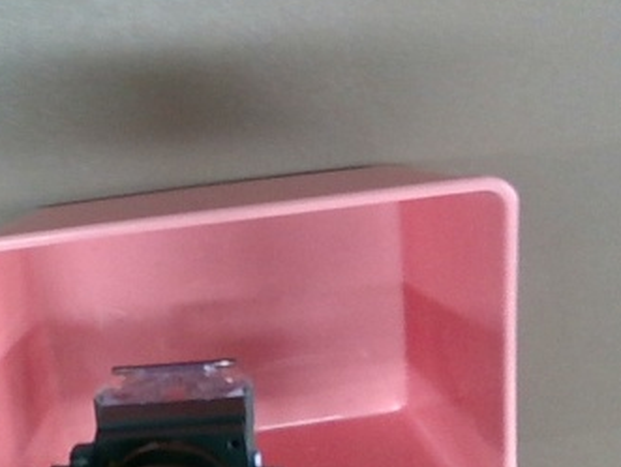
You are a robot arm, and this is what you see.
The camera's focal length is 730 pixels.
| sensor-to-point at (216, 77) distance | 23.7 cm |
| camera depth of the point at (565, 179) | 27.1 cm |
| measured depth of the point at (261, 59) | 23.8 cm |
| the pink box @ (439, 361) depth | 25.4 cm |
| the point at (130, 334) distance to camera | 25.0 cm |
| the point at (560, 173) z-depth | 27.0 cm |
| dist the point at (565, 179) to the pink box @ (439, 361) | 8.0 cm |
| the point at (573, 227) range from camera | 27.6 cm |
